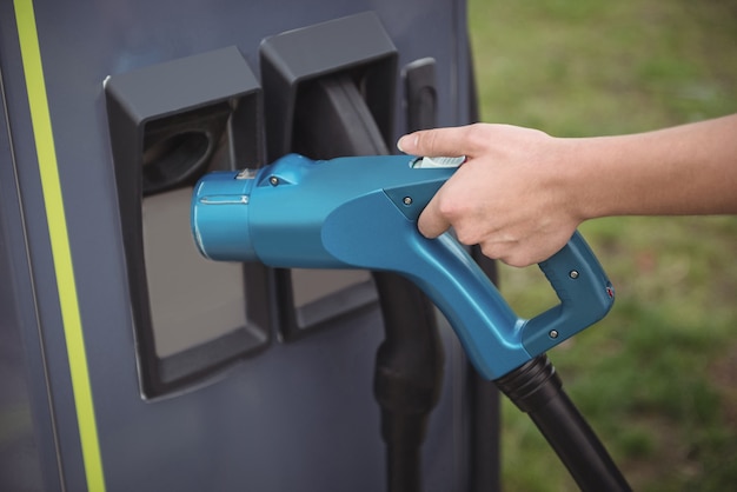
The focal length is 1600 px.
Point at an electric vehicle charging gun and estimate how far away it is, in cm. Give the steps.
Location: (392, 243)
Opposite edges: (201, 179), (597, 320)
Span in pixels = sqrt((597 - 201)**2 + (320 - 179)**2) = 420 px
True span ~ 34.0 cm
Distance = focal length * true span / span in pixels = 1600 * 34.0 / 420 = 129.5 cm
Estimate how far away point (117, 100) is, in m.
1.23
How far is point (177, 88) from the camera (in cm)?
125.2
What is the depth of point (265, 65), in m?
1.32
